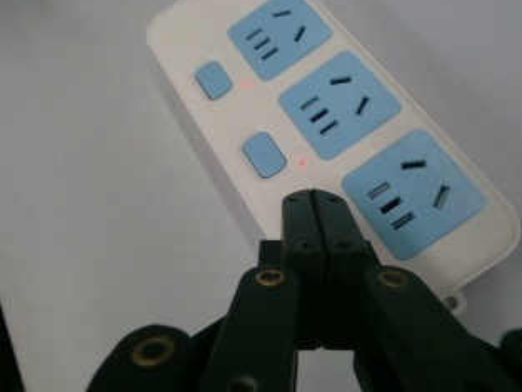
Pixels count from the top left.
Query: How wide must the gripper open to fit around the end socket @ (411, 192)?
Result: Approx. 3.4cm
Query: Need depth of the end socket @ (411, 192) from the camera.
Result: Approx. 11.9cm
